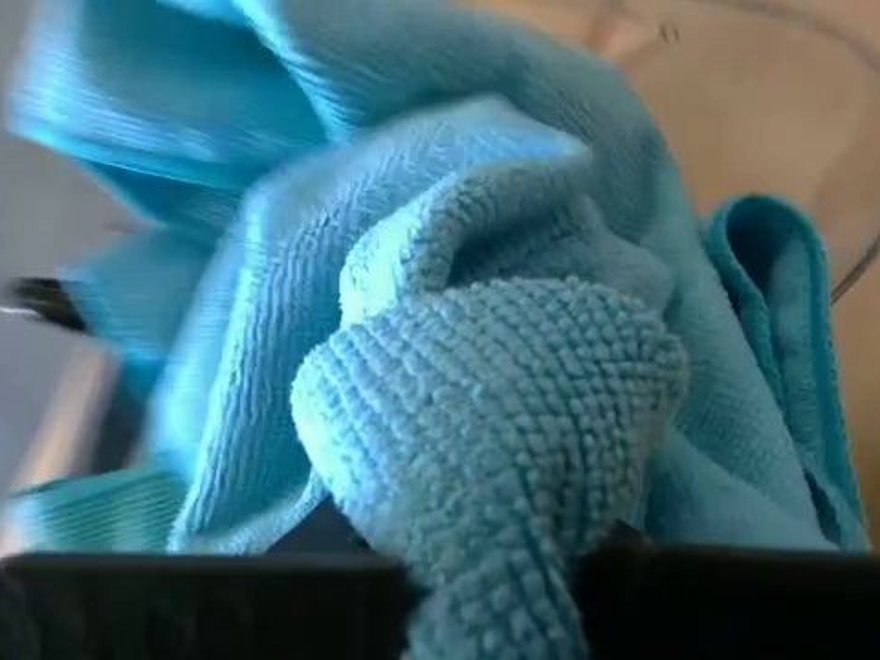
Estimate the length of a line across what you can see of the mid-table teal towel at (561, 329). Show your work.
Actual size ≈ 15.7 cm
Edge pixels: (98, 329), (829, 329)
Size in pixels = 829 - 98 = 731 px
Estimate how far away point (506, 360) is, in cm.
7.1
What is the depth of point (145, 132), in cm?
12.0
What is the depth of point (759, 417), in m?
0.103
